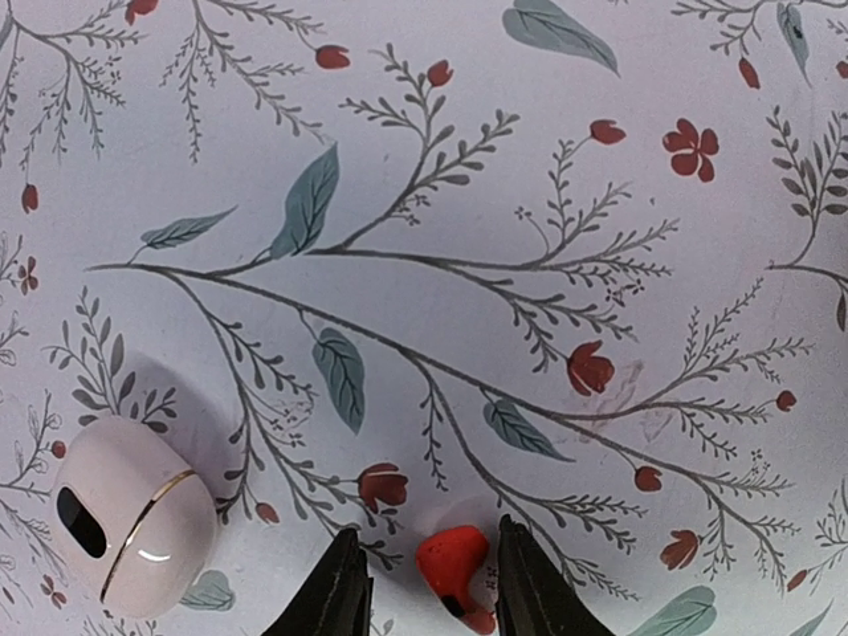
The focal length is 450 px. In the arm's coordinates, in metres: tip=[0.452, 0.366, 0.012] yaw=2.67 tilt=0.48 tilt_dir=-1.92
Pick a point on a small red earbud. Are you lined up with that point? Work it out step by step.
Small red earbud: at (452, 555)
Spot straight below the gripper: (431, 545)
Offset right in the picture ~ 0.004 m
Offset up in the picture ~ -0.002 m
Picture right, in the arm's axes = (cos(yaw), sin(yaw)) = (cos(2.67), sin(2.67)) = (-0.891, 0.454)
Picture up, in the arm's axes = (-sin(yaw), cos(yaw)) = (-0.454, -0.891)
Move = offset right * picture right + offset up * picture up = 0.004 * (-0.891, 0.454) + (-0.002) * (-0.454, -0.891) = (-0.003, 0.004) m
Target = tip + move = (0.452, 0.366) + (-0.003, 0.004) = (0.449, 0.370) m
Length of the move = sqrt((-0.003)**2 + 0.004**2) = 0.005 m
Lined up (within 0.02 m)? 0.005 < 0.02, so yes
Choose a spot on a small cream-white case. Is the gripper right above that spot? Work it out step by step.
Small cream-white case: at (134, 522)
Spot straight below the gripper: (431, 545)
Offset right in the picture ~ -0.063 m
Offset up in the picture ~ 0.007 m
Picture right, in the arm's axes = (cos(yaw), sin(yaw)) = (cos(2.67), sin(2.67)) = (-0.891, 0.454)
Picture up, in the arm's axes = (-sin(yaw), cos(yaw)) = (-0.454, -0.891)
Move = offset right * picture right + offset up * picture up = -0.063 * (-0.891, 0.454) + 0.007 * (-0.454, -0.891) = (0.053, -0.035) m
Target = tip + move = (0.452, 0.366) + (0.053, -0.035) = (0.505, 0.331) m
Length of the move = sqrt(0.053**2 + (-0.035)**2) = 0.064 m
Lined up (within 0.02 m)? 0.064 >= 0.02, so no
